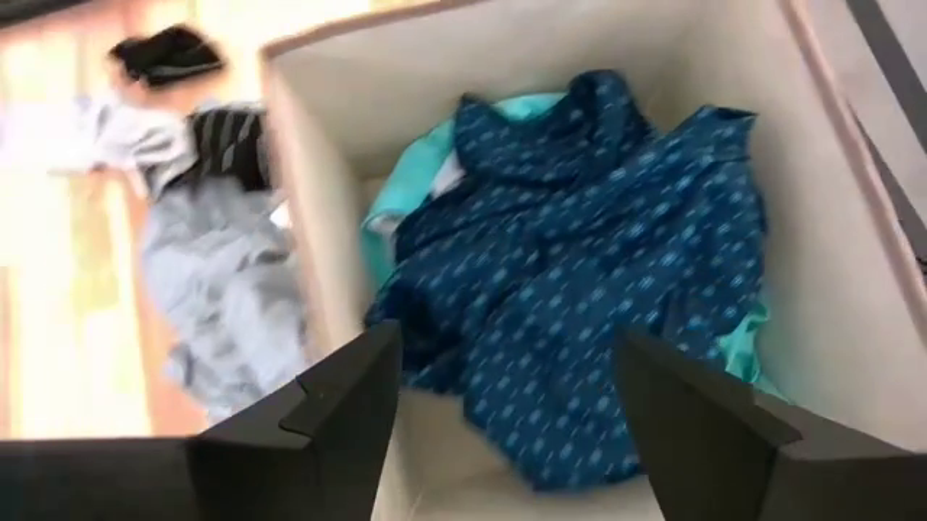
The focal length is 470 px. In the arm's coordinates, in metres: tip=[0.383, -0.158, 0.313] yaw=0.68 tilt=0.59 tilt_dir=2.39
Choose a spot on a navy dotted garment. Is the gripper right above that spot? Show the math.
Navy dotted garment: pixel (580, 275)
Spot straight below the gripper: (510, 359)
Offset right in the picture ≈ 0.036 m
Offset up in the picture ≈ 0.041 m
Picture right, in the arm's axes = (cos(yaw), sin(yaw)) = (cos(0.68), sin(0.68)) = (0.778, 0.629)
Picture up, in the arm's axes = (-sin(yaw), cos(yaw)) = (-0.629, 0.778)
Move = offset right × picture right + offset up × picture up = 0.036 × (0.778, 0.629) + 0.041 × (-0.629, 0.778) = (0.002, 0.055) m
Target = tip + move = (0.383, -0.158) + (0.002, 0.055) = (0.385, -0.103) m
Length of the move = √(0.002² + 0.055²) = 0.055 m
Lined up (within 0.02 m)? 0.055 ≥ 0.02, so no
